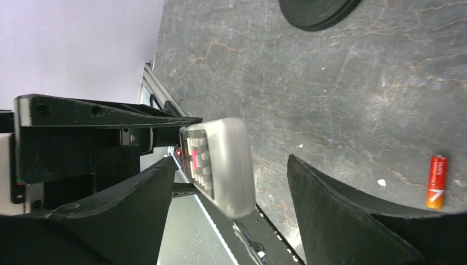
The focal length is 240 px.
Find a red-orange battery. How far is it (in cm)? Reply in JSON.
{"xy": [438, 169], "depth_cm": 18.9}
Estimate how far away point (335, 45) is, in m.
0.261
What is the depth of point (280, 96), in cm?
32.4
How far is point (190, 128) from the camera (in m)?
0.182
